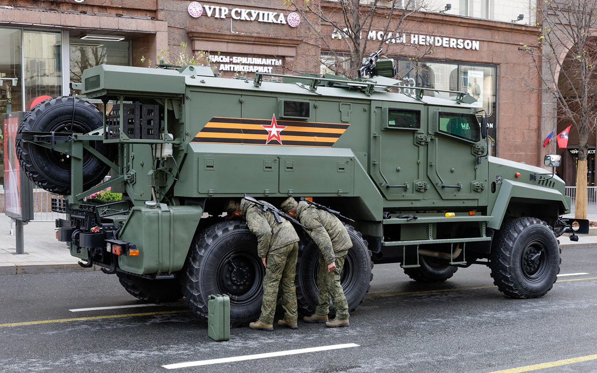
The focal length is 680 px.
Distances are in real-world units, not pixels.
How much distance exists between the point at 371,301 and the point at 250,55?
14.0 metres

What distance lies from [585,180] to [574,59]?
397cm

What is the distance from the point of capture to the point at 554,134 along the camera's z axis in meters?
28.3

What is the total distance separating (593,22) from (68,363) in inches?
733

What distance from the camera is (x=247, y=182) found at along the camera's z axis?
788 centimetres

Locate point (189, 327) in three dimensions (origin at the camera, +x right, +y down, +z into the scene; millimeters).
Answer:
(-1261, 1631, 7855)

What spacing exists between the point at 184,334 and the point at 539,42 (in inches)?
824

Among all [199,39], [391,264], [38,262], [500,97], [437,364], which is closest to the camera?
[437,364]

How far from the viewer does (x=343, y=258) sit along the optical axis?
8.01 meters

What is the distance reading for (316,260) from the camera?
8.25 m

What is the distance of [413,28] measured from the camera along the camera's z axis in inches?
969

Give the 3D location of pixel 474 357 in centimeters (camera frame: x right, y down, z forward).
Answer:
(174, 169, 669)

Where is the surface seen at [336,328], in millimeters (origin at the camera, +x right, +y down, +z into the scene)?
(448, 1658, 7914)

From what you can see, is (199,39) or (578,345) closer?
(578,345)

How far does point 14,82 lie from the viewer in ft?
66.3

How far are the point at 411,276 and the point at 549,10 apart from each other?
62.7 feet

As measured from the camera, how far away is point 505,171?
10.1 metres

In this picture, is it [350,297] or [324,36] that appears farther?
[324,36]

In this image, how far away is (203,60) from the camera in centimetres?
2047

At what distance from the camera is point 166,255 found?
7.35 metres

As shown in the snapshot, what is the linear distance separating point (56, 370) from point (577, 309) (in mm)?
6708

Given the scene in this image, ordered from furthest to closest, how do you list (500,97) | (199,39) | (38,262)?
(500,97), (199,39), (38,262)

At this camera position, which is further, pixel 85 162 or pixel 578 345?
pixel 85 162
